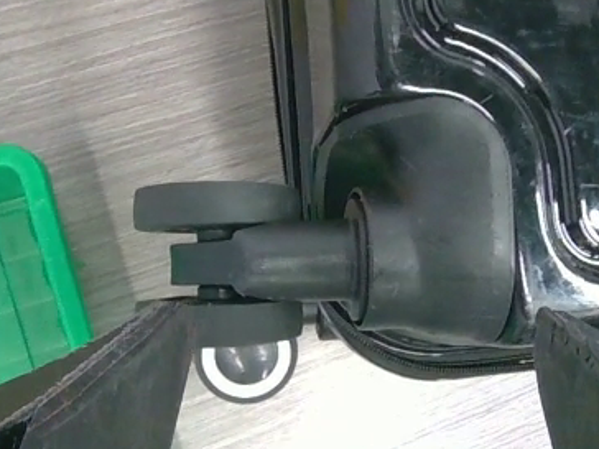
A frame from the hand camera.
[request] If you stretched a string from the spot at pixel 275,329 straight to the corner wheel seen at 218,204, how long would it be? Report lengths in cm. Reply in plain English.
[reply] They're about 4.1 centimetres apart.
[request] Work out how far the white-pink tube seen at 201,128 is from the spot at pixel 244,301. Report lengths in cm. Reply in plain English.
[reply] I don't see the white-pink tube anywhere in the frame.
